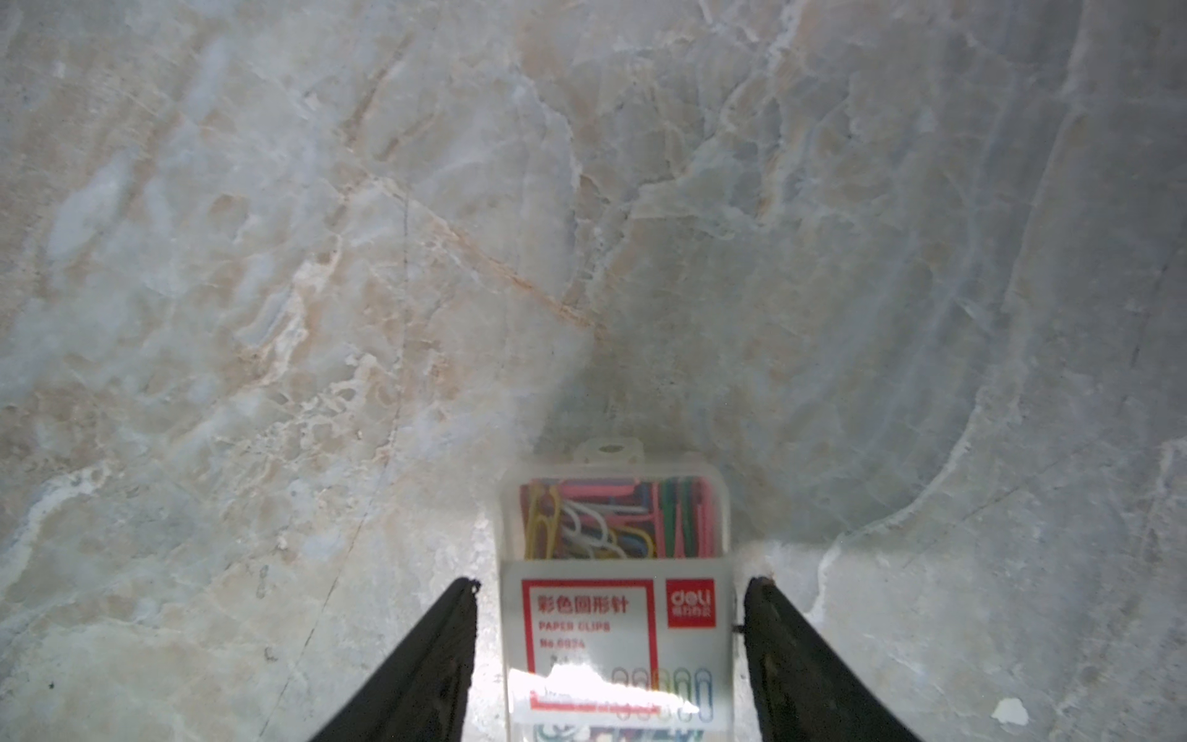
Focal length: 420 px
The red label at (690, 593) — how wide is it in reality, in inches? Roughly 0.4 in.
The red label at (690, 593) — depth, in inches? Roughly 3.5 in.
